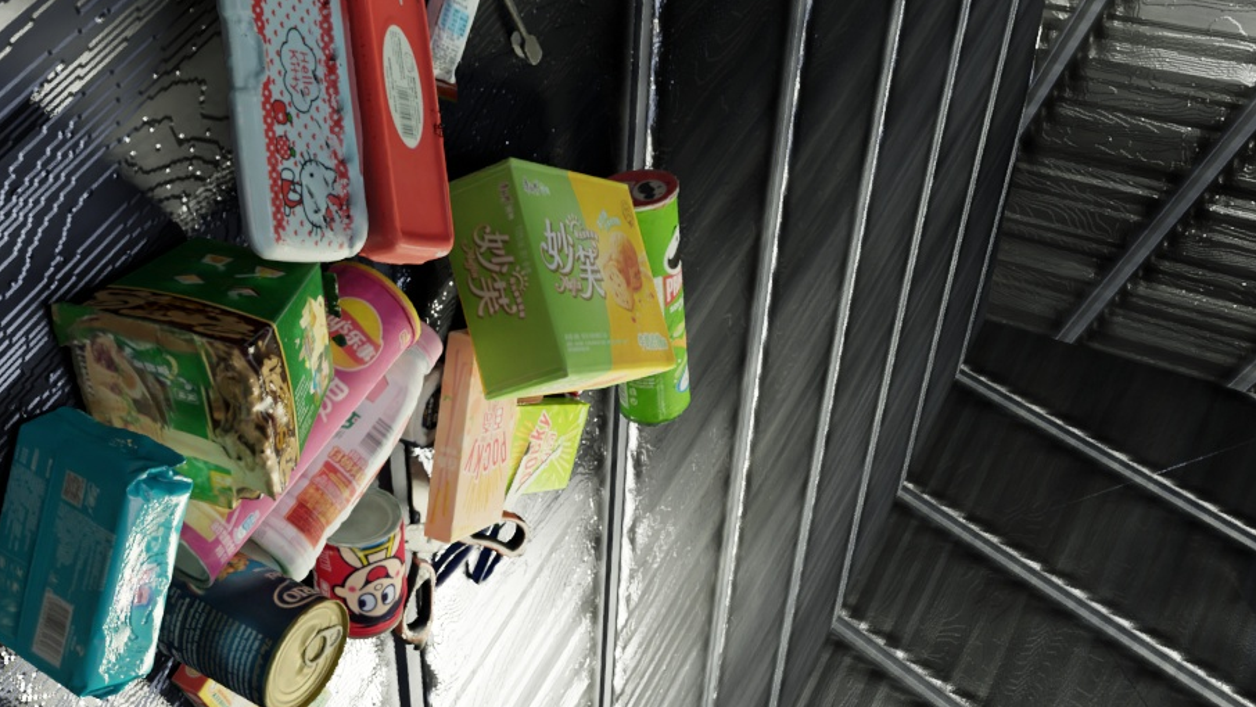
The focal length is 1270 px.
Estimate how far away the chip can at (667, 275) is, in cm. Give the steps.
Edges: (650, 170), (654, 425)
Actual span across the view ≈ 23.2 cm
Span in the image = √((654 - 650)² + (425 - 170)²) = 255 px
Depth = focal length × actual span / span in the image = 1270 × 23.2 / 255 = 115.5 cm
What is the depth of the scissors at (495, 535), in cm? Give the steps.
Edges: (557, 438), (437, 586)
Actual span across the view ≈ 16.5 cm
Span in the image = √((557 - 437)² + (586 - 438)²) = 191 px
Depth = focal length × actual span / span in the image = 1270 × 16.5 / 191 = 109.7 cm
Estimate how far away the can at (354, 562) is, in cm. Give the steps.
Edges: (368, 488), (367, 637)
Actual span across the view ≈ 10.6 cm
Span in the image = √((368 - 367)² + (637 - 488)²) = 149 px
Depth = focal length × actual span / span in the image = 1270 × 10.6 / 149 = 90.3 cm
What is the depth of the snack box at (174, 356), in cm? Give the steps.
Edges: (56, 341), (331, 341)
Actual span across the view ≈ 14.6 cm
Span in the image = 331 - 56 = 275 px
Depth = focal length × actual span / span in the image = 1270 × 14.6 / 275 = 67.4 cm
